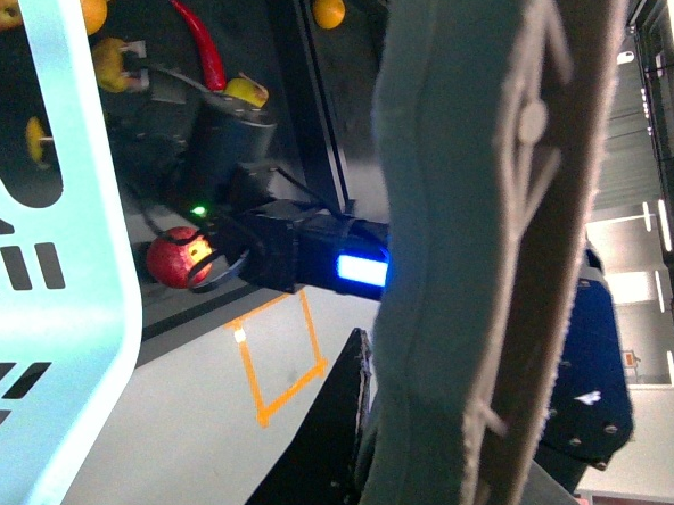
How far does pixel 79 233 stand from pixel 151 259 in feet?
1.216

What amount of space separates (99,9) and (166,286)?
338 millimetres

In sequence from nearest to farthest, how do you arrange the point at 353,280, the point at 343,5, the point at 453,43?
the point at 453,43 → the point at 353,280 → the point at 343,5

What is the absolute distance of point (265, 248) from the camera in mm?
354

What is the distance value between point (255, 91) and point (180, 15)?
159mm

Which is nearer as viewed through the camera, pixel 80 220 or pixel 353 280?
pixel 80 220

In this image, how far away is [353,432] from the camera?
7.1 cm

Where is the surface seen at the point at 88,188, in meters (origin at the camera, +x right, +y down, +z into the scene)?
(-0.109, -0.028, 0.199)

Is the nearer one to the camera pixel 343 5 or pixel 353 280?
pixel 353 280

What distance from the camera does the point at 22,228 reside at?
0.214m

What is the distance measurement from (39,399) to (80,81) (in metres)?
0.136

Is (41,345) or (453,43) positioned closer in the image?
(453,43)

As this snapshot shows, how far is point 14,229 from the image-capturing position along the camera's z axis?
0.708 feet

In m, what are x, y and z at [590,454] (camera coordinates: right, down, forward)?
(0.142, 0.113, 0.251)

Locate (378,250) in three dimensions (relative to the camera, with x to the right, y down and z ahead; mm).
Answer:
(30, -1, 323)

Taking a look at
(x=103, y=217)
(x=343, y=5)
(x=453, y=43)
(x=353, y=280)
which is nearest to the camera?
(x=453, y=43)

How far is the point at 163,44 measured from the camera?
2.169ft

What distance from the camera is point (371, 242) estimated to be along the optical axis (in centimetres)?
32.9

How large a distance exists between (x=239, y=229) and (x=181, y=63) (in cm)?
45.9

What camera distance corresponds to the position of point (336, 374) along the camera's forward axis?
8.5 cm

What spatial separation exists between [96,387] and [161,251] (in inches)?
14.95

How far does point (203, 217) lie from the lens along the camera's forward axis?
14.84 inches

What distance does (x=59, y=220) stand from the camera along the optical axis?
210 millimetres
